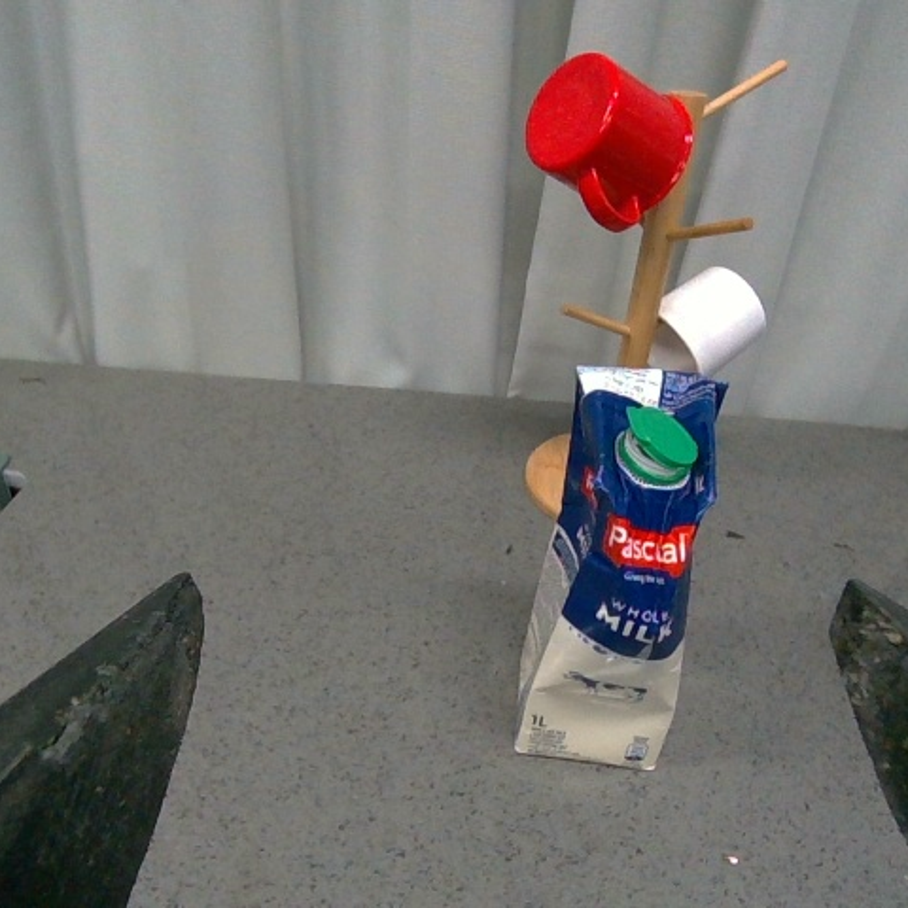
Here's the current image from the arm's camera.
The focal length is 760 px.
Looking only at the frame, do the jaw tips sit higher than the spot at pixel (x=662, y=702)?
Yes
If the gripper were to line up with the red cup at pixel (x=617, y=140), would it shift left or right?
Right
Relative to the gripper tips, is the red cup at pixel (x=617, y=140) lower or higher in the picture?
Higher
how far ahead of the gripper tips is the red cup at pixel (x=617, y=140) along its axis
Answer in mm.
355 mm
